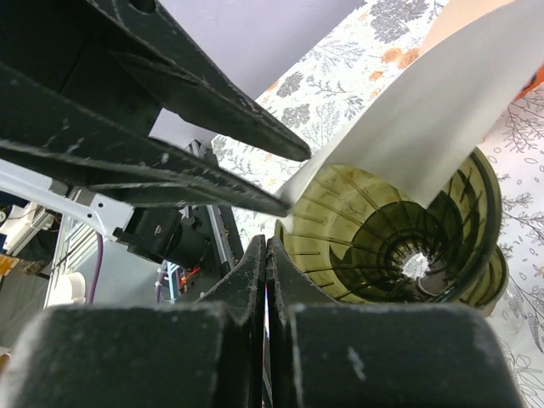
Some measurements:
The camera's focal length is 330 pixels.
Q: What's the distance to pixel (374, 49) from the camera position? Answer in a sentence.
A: Pixel (374, 49) sits about 20.8 inches away.
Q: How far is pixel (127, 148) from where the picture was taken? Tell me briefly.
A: Maybe 4.1 inches.
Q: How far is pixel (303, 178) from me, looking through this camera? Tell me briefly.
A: About 5.5 inches.
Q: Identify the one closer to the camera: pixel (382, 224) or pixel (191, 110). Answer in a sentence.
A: It's pixel (191, 110).
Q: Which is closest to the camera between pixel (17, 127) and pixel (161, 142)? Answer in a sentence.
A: The closer one is pixel (17, 127).
